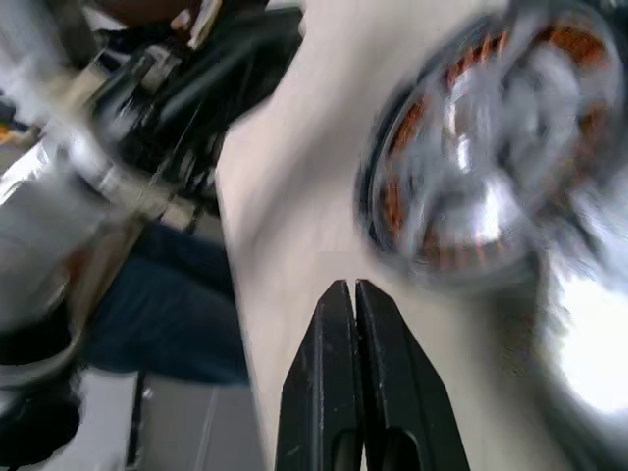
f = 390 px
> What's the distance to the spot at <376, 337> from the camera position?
73 mm from the camera.
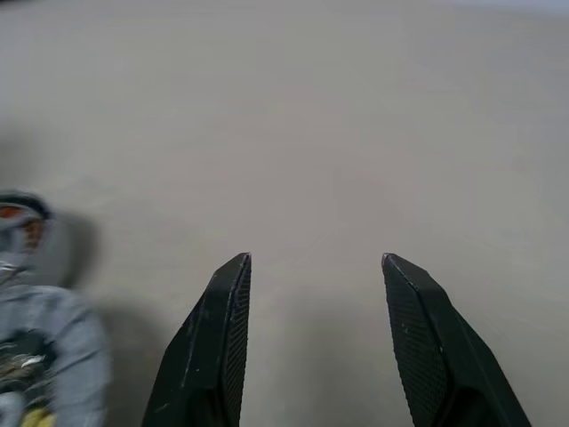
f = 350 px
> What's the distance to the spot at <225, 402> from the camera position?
65 mm from the camera.
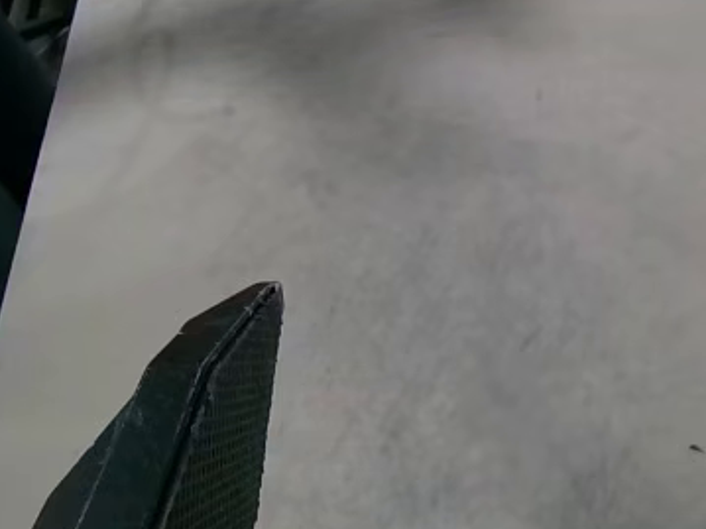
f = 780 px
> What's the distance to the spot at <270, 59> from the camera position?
317 mm from the camera.
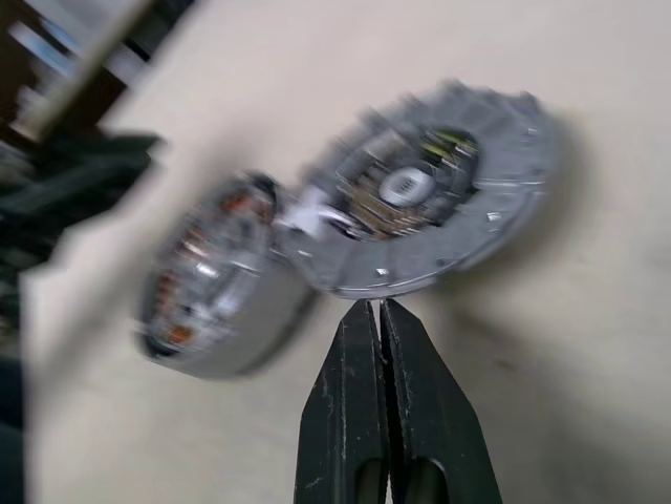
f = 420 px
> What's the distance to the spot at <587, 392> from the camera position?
86 mm from the camera.
